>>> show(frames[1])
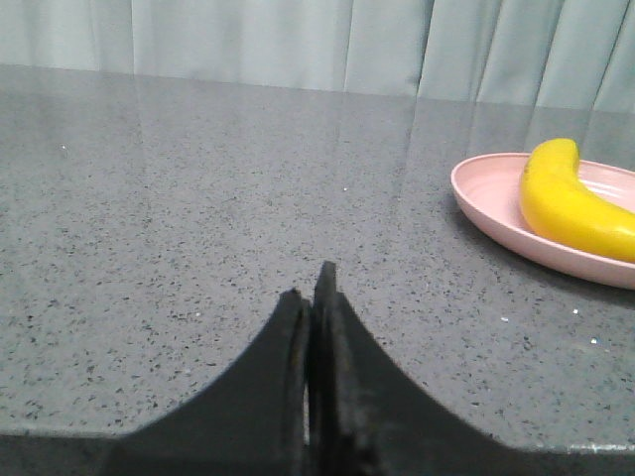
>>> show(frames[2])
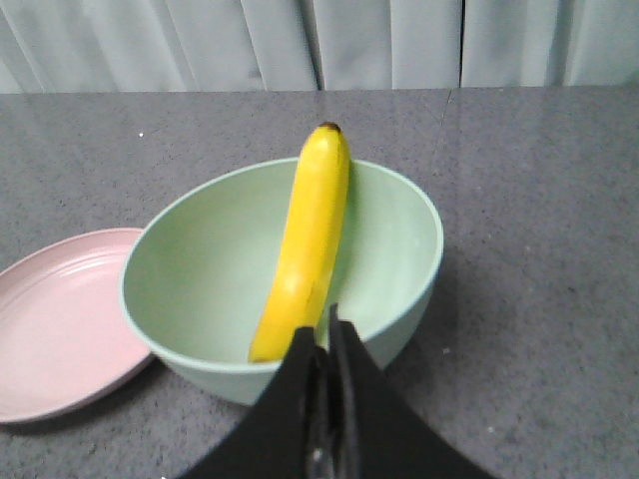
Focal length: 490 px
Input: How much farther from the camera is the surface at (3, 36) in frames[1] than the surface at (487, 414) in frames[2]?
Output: 422 mm
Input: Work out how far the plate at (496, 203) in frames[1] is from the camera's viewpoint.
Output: Approx. 379 mm
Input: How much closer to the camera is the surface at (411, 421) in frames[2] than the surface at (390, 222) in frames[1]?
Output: 277 mm
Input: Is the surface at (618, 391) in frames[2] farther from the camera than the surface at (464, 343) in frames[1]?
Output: Yes
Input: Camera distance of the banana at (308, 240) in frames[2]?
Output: Approx. 344 mm
